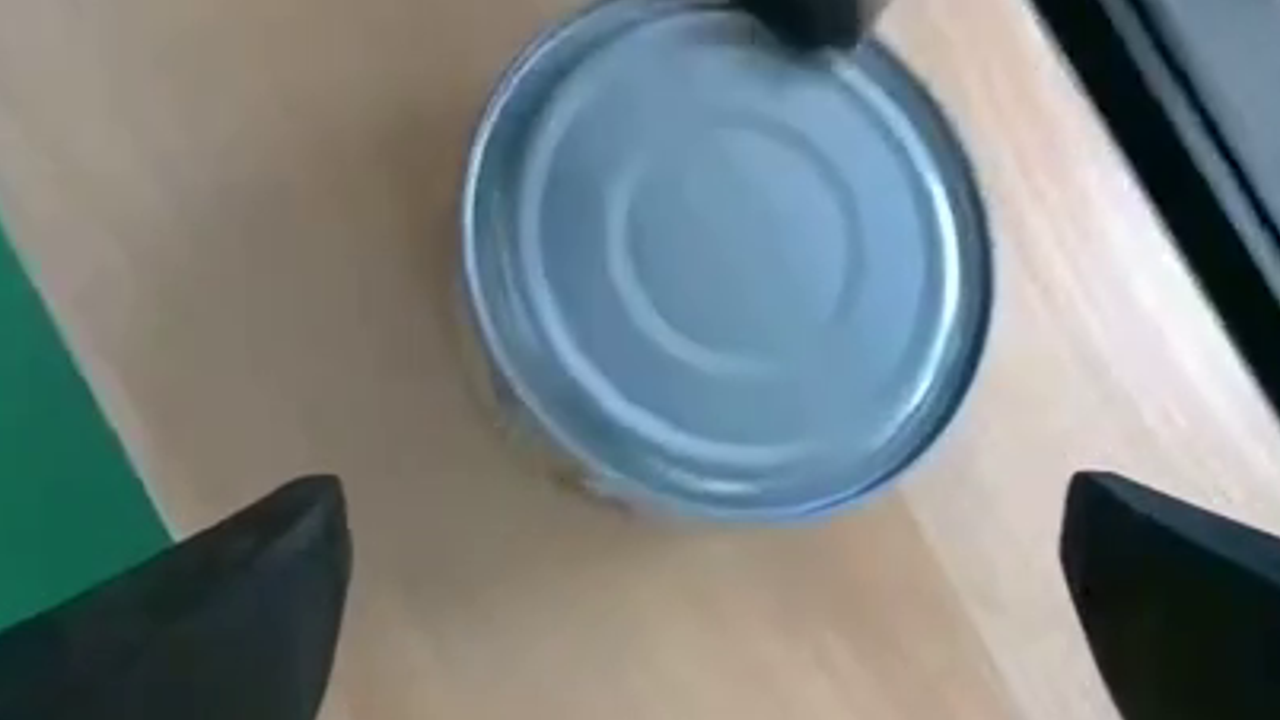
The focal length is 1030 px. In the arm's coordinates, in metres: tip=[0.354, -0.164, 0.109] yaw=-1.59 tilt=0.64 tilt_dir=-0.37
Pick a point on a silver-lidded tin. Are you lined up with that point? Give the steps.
Silver-lidded tin: pixel (733, 288)
Going straight down, the gripper lands at: (571, 543)
Error right in the image ≈ 0.007 m
Error up in the image ≈ 0.028 m
Image right, in the arm's axes = (cos(yaw), sin(yaw)) = (cos(-1.59), sin(-1.59)) = (-0.019, -1.000)
Image up, in the arm's axes = (-sin(yaw), cos(yaw)) = (1.000, -0.019)
Move = error right × image right + error up × image up = 0.007 × (-0.019, -1.000) + 0.028 × (1.000, -0.019) = (0.028, -0.008) m
New position = tip + move = (0.354, -0.164) + (0.028, -0.008) = (0.382, -0.172) m
Length of the move = √(0.028² + (-0.008)²) = 0.029 m
Lined up (within 0.02 m)? 0.029 ≥ 0.02, so no
